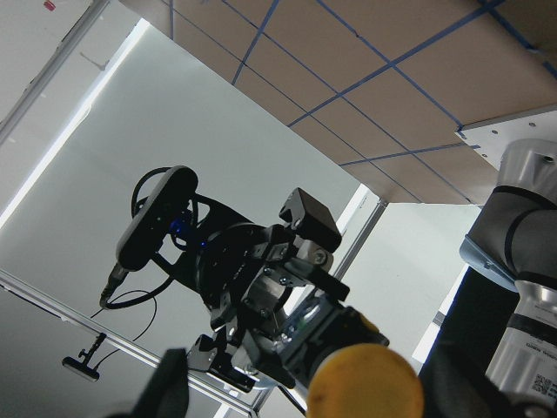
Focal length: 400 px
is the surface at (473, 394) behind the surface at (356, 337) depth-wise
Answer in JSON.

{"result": false}

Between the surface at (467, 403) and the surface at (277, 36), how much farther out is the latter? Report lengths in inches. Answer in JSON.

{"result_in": 30.3}

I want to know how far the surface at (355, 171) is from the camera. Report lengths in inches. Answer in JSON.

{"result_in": 54.9}

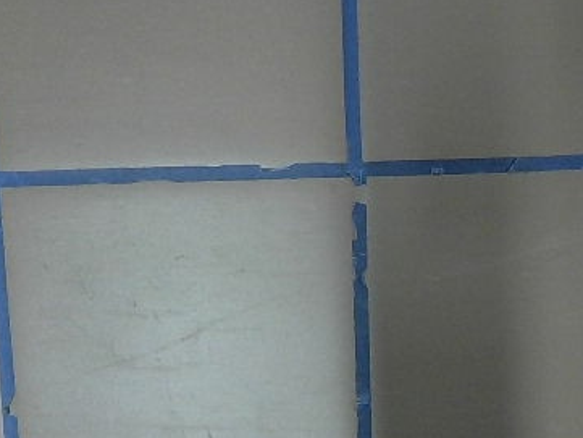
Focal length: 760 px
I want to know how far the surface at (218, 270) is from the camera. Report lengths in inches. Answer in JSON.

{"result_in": 19.5}

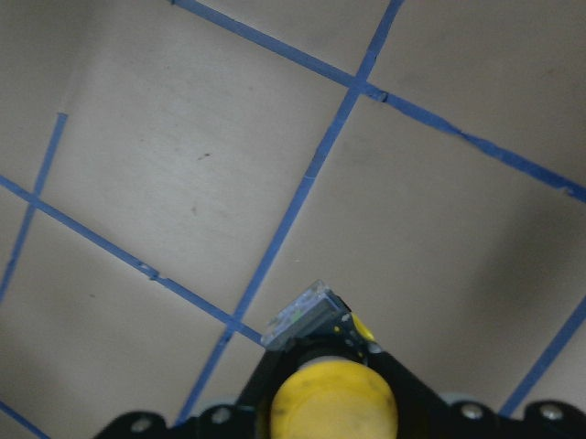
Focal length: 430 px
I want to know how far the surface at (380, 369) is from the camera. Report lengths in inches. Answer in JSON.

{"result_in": 5.6}

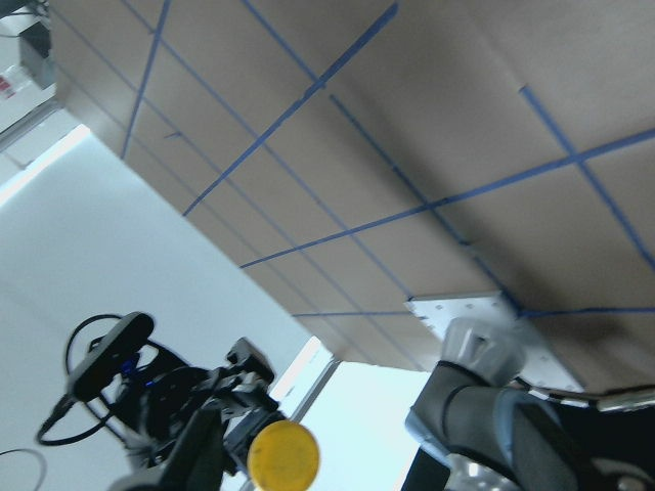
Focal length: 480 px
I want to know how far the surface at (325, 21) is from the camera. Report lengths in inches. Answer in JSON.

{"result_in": 22.1}

